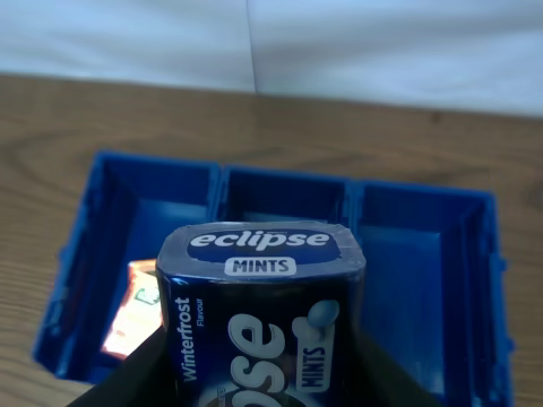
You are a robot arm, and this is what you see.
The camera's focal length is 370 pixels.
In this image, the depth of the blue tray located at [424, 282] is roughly 12.5 in.
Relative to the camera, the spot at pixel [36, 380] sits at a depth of 11.9 in.
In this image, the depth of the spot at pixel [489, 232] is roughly 10.0 in.
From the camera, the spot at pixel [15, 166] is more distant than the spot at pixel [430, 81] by 2.0 in.
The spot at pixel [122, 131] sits 15.3 in from the camera.
